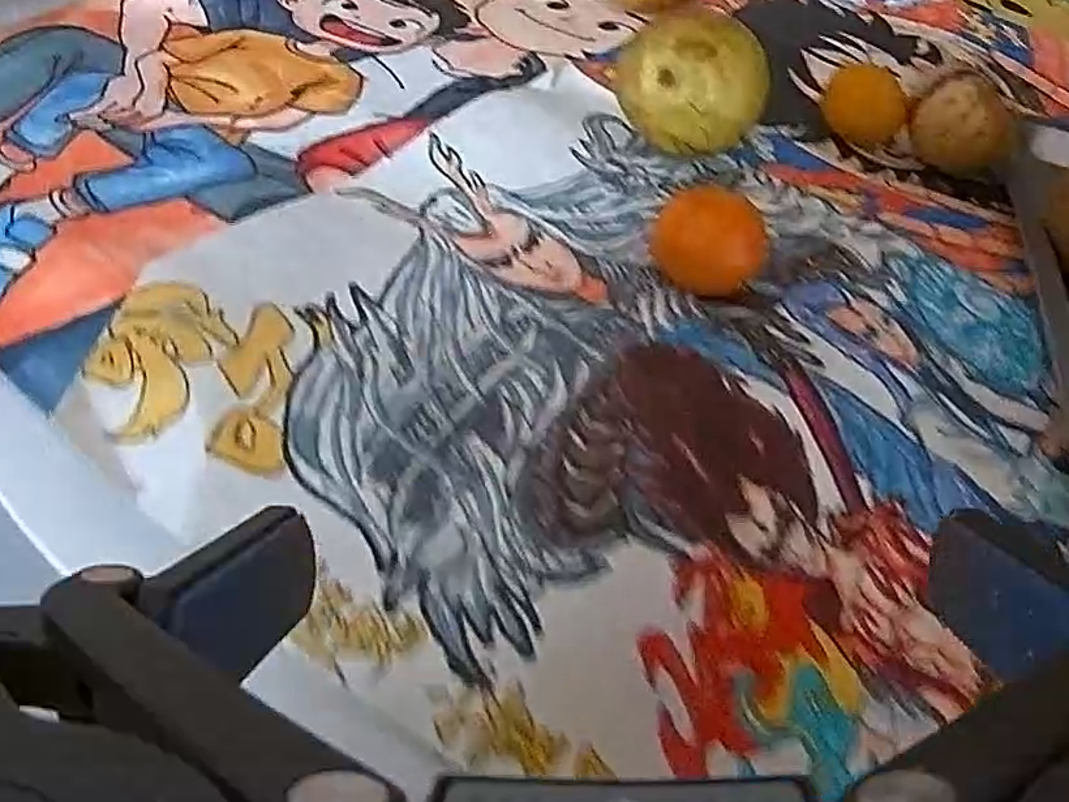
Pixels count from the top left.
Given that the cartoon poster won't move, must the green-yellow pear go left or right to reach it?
left
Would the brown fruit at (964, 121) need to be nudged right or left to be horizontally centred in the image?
left
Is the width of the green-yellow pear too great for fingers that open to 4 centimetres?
yes
